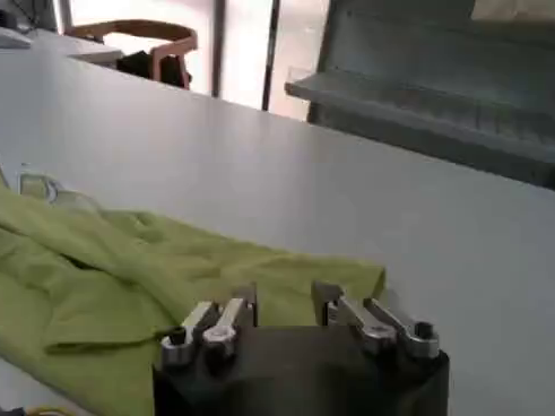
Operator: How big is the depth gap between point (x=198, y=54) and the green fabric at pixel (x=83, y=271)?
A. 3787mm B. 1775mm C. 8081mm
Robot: B. 1775mm
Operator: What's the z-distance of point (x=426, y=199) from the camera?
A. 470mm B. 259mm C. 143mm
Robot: A. 470mm
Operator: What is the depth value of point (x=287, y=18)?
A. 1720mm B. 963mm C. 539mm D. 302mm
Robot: A. 1720mm
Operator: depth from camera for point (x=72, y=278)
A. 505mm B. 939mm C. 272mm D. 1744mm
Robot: C. 272mm
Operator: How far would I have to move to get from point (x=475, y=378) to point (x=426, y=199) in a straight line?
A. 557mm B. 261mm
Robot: B. 261mm
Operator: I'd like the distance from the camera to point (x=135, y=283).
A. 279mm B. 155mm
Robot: A. 279mm
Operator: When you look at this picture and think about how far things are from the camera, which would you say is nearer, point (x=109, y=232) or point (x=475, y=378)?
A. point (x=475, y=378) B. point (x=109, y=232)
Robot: A. point (x=475, y=378)
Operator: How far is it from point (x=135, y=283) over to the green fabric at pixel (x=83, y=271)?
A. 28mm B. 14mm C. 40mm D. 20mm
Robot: C. 40mm
